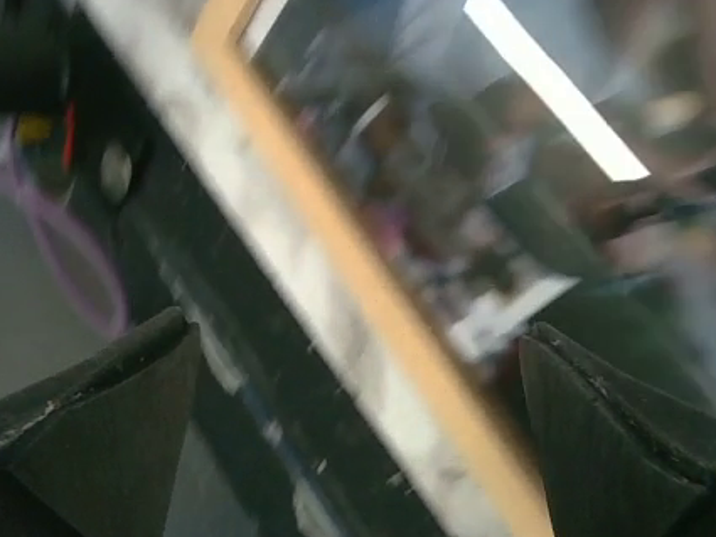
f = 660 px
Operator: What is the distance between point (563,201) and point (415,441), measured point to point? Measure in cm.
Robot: 13.0
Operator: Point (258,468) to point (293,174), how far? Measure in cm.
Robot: 17.2
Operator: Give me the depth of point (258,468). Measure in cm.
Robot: 37.1
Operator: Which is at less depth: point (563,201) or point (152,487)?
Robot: point (152,487)
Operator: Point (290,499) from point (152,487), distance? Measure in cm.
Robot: 24.7
